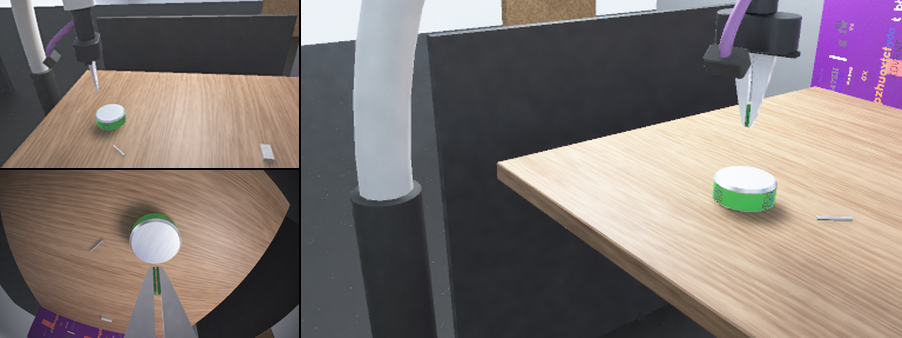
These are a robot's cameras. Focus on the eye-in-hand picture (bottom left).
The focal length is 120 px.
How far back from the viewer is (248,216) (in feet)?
0.623

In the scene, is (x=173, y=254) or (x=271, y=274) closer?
(x=173, y=254)

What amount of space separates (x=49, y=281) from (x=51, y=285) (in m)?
0.017

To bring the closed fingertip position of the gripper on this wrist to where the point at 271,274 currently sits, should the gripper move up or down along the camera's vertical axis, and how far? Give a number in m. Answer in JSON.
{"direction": "down", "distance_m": 0.069}

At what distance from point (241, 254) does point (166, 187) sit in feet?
0.770

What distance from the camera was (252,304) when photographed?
1.246 ft

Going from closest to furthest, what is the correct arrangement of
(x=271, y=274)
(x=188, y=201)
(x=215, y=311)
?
(x=188, y=201) → (x=271, y=274) → (x=215, y=311)

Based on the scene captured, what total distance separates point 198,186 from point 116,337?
27.73 inches

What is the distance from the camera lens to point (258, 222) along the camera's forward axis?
0.195 meters

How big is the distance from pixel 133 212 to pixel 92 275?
7.65 inches

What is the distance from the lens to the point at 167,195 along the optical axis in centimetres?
18.2

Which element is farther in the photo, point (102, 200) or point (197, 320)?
point (197, 320)

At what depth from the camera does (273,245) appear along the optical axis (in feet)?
1.109

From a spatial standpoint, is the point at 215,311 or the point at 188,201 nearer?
the point at 188,201

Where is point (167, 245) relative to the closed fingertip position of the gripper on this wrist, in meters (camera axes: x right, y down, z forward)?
(0.022, -0.028, 0.076)

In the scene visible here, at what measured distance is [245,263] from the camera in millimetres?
265

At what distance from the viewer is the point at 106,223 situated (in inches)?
8.31

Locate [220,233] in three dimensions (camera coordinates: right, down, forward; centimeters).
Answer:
(14.2, -4.1, 21.8)

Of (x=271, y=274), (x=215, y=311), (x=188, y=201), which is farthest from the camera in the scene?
(x=215, y=311)

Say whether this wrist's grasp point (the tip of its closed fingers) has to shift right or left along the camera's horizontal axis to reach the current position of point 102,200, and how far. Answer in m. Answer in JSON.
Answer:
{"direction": "left", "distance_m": 0.086}

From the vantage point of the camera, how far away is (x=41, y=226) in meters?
0.207

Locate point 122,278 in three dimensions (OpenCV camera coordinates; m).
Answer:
(-0.064, 0.059, 0.293)

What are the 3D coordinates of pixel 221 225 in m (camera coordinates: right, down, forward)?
(0.140, -0.056, 0.207)

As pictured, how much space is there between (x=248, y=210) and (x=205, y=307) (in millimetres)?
343

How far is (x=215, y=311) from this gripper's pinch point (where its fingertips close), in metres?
0.700

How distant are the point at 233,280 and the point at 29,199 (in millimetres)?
575

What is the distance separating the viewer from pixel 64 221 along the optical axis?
206mm
